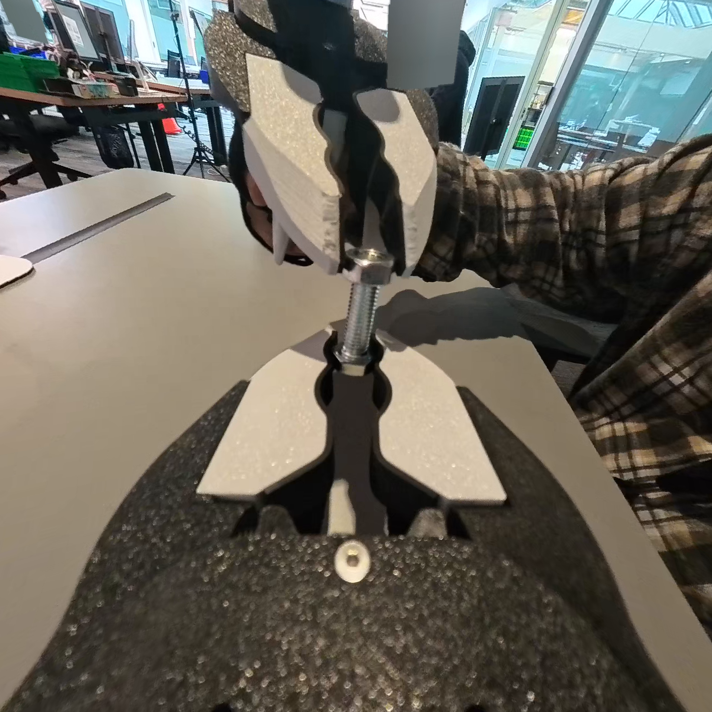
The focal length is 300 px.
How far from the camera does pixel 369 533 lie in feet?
0.577

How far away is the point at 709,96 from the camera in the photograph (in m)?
2.001

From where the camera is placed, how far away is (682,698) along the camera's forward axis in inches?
5.50

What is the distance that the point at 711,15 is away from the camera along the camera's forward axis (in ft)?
6.632

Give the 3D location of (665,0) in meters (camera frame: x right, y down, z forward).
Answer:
(2.260, -2.601, 2.184)

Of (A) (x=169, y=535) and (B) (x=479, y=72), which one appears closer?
(A) (x=169, y=535)

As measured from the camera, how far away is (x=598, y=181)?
0.283 meters

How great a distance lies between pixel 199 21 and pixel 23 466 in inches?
204.59

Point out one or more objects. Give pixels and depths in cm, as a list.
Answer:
- grey table (115,308): 30.0 cm

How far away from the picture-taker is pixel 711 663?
151 mm

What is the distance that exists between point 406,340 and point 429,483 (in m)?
0.262

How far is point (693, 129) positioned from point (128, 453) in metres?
3.535

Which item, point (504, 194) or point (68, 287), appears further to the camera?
point (68, 287)

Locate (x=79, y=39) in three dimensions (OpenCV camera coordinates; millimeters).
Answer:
(-2087, -2393, 2258)

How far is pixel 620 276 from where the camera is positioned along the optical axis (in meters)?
0.298

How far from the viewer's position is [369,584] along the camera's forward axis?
47mm

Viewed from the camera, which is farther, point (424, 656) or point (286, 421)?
point (286, 421)

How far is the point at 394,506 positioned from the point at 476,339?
0.978 ft
